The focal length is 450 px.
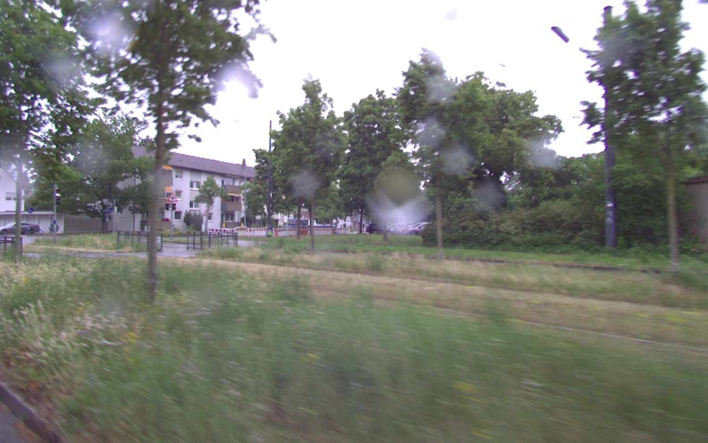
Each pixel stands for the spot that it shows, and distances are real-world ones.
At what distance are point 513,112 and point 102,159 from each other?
39520 mm

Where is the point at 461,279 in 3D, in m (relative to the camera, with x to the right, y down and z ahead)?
(2.77, 1.47, 11.95)

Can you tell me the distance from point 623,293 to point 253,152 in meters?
37.0

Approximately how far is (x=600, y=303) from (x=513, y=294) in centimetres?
157

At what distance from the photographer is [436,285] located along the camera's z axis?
36.7 feet

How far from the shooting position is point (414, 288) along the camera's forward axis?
35.4 feet

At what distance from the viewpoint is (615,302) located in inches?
362

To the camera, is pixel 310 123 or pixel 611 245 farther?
pixel 611 245

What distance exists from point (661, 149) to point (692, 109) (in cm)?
98

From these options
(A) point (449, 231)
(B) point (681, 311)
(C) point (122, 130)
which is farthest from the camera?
(C) point (122, 130)

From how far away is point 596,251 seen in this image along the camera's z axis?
21710 mm

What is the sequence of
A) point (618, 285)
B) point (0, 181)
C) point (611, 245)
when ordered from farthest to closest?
point (0, 181) > point (611, 245) > point (618, 285)

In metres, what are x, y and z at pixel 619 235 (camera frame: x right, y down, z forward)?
(12.33, 0.62, 21.90)

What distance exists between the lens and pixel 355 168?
2870cm

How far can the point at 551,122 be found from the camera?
93.9 feet

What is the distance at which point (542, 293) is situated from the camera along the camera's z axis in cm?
1042

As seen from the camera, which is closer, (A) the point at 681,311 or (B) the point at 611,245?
(A) the point at 681,311

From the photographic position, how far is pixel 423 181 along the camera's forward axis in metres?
27.1

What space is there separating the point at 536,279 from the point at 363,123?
19151 millimetres

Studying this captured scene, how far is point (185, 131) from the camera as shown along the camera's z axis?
269 inches

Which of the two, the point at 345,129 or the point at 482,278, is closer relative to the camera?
the point at 482,278

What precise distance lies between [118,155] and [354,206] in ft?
96.7

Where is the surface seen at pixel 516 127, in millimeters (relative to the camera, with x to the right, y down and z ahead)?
(9460, -5374, 26974)
